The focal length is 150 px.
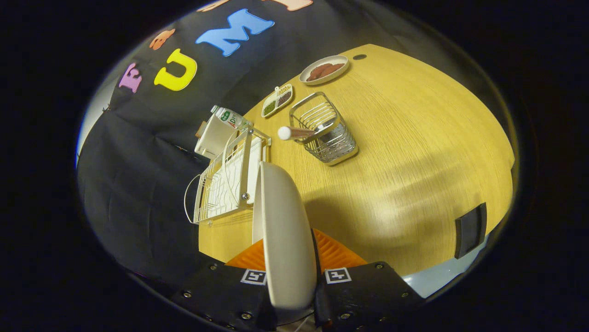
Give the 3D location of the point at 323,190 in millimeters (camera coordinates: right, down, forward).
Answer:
(44, 38, 261)

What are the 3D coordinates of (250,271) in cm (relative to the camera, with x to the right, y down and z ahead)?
(-2.8, 6.5, 6.4)

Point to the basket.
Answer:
[326,133]

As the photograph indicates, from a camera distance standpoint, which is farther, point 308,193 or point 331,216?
point 308,193

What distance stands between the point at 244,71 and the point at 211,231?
880mm

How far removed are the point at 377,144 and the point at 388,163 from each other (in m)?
0.05

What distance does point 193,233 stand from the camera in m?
0.70

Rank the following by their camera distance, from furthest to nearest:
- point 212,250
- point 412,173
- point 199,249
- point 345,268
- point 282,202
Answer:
point 199,249, point 212,250, point 412,173, point 282,202, point 345,268

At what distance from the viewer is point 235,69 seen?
545 millimetres

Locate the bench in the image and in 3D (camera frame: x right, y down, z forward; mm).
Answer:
[414, 161], at (172, -18, 177)

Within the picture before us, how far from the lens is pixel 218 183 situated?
54.2 cm

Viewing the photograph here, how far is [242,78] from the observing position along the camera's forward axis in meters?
0.60

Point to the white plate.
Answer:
[283, 221]

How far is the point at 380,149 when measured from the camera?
22.3 cm

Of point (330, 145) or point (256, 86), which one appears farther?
point (256, 86)

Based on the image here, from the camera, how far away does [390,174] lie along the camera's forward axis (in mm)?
196

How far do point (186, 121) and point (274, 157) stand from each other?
2.609ft

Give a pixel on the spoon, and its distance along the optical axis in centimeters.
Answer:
[299, 133], 18.8 centimeters

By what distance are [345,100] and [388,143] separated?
0.18 meters

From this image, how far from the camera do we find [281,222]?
0.277 ft

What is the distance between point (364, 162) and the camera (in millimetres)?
235

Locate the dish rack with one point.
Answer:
[228,180]
